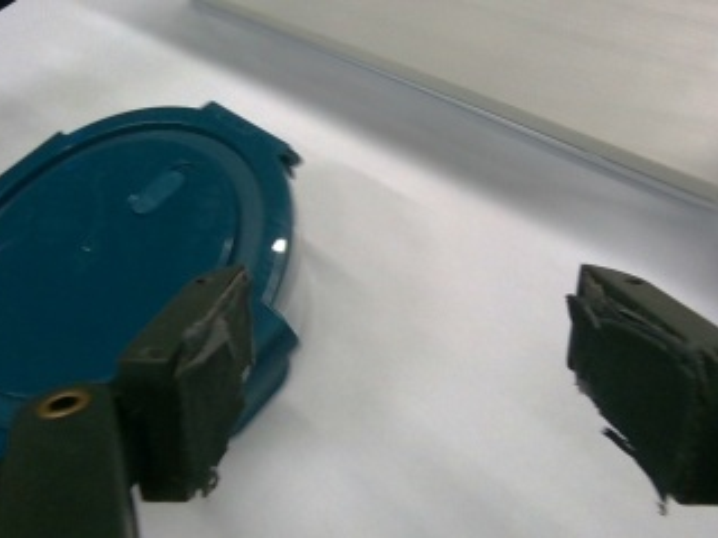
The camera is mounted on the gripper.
Q1. is the point at 597,54 more distant from the lens than the point at 207,72
Write 1 for yes and 0 for no.
A1. 0

Q2. Estimate depth: the point at 93,25. Tell me briefly.
A2. It's roughly 396 millimeters from the lens.

Q3. distance camera the point at 539,476
Tell me briefly.
A3. It's 174 millimeters away.

Q4. The point at 86,225 closer than 300 millimeters to the lens? Write 1 for yes and 0 for no.
A4. 1

Q5. Distance from the point at 539,476 to the point at 102,36? Tell me briefly.
A5. Somewhere around 426 millimeters.

Q6. Tell me by how much the point at 102,36 is farther from the camera than the point at 342,436. Tell me briefly.
A6. It's 189 millimeters deeper.

